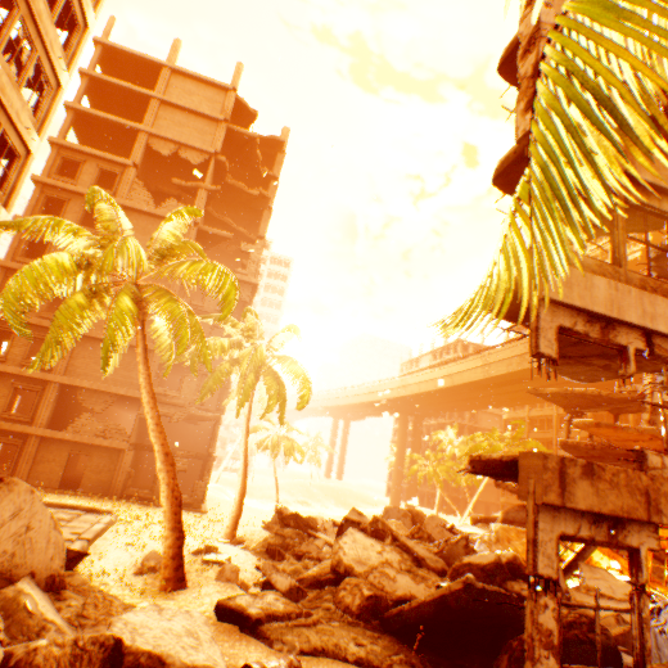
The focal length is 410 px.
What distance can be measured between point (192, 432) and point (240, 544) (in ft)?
73.5

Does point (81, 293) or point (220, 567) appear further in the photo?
point (81, 293)

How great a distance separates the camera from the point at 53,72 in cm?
1422

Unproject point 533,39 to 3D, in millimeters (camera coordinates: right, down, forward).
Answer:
(3834, -5694, 8197)

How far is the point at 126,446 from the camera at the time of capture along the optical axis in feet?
78.4

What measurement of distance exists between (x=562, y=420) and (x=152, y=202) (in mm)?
58747

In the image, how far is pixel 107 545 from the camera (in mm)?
12450

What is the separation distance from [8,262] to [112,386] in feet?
32.5

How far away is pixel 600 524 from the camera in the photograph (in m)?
5.87

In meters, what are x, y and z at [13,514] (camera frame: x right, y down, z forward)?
(-5.21, 2.93, 6.41)

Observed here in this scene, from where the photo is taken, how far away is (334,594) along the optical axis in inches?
365

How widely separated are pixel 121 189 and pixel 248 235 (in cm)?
1045

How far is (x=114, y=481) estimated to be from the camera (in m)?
23.4

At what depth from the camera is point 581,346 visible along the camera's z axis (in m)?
8.96

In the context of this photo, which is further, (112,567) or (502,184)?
(112,567)

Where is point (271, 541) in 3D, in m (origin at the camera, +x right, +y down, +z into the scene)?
(-2.14, 7.03, 13.74)

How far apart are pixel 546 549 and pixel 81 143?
127ft

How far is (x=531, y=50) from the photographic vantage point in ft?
27.0

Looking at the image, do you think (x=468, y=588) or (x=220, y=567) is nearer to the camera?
(x=468, y=588)

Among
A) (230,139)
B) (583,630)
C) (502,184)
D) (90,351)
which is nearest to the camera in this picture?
(583,630)

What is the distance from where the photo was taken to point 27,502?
664 cm

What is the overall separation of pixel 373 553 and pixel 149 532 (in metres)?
9.31

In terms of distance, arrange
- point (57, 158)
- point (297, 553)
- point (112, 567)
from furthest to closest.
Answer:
point (57, 158) > point (297, 553) > point (112, 567)
